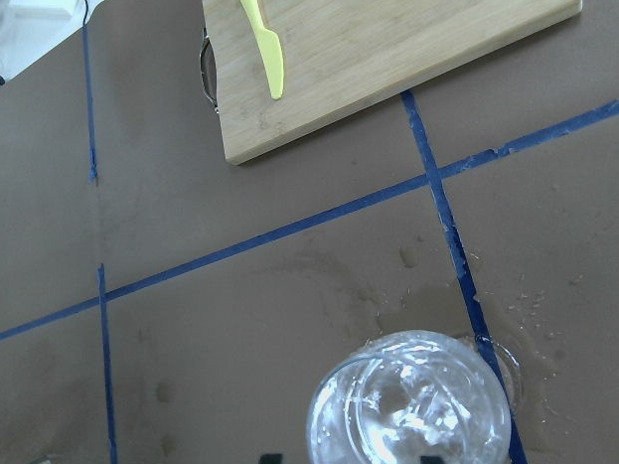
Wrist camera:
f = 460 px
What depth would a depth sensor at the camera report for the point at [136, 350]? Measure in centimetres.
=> 50.1 cm
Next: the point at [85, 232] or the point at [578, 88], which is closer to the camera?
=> the point at [578, 88]
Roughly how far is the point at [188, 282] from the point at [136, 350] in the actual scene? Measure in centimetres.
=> 9.8 cm
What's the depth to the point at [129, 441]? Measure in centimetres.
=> 48.3 cm
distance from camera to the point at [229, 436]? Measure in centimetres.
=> 42.7 cm
